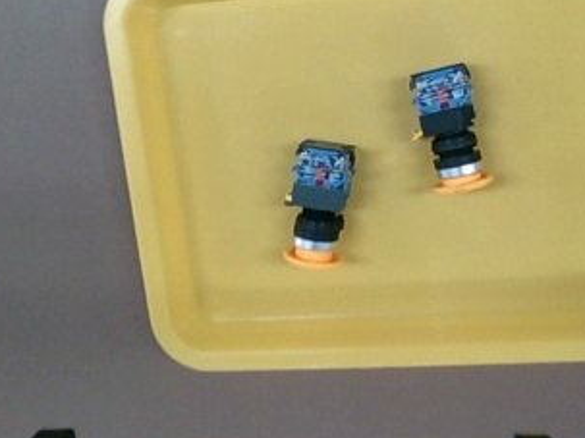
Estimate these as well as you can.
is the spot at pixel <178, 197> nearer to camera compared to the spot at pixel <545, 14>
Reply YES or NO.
NO

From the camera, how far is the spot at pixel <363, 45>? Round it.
46 cm

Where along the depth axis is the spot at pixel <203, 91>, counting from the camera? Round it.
49 cm

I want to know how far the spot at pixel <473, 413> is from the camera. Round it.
51 cm

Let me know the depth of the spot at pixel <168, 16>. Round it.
48 cm

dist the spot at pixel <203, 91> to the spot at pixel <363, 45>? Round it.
11 cm

